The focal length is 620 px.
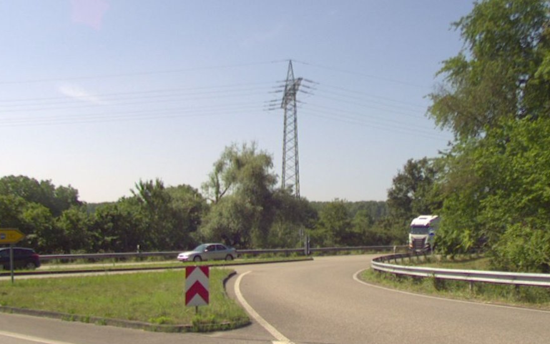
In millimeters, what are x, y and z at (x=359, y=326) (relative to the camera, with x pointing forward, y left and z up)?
(11614, -1608, -2840)

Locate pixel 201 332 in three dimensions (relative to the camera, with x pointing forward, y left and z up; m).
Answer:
(10.98, 1.33, -2.80)

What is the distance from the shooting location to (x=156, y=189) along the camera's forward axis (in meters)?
62.1

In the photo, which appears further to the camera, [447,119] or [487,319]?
[447,119]

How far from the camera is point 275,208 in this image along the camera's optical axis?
2602 inches

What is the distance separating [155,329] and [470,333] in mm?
5508

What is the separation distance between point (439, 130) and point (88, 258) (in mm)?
34271

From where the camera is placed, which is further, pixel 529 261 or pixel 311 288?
pixel 529 261

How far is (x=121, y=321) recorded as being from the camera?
1188cm

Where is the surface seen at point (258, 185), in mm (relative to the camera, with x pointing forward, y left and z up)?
(64121, 1644, -1434)

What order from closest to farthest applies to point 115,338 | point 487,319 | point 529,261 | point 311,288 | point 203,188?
point 115,338 → point 487,319 → point 311,288 → point 529,261 → point 203,188

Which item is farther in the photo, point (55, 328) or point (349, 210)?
point (349, 210)

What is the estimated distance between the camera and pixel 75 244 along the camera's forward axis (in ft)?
178

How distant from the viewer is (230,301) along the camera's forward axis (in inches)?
558

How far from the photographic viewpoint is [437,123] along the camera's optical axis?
1562 inches

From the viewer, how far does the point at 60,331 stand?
37.5 ft

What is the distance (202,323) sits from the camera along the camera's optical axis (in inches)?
436

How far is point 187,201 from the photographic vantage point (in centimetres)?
6661

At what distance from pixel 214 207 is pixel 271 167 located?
26.3 feet

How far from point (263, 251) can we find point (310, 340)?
2065 inches

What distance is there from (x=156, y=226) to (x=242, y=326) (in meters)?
51.5

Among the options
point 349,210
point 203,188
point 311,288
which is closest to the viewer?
point 311,288

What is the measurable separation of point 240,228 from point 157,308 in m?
48.2
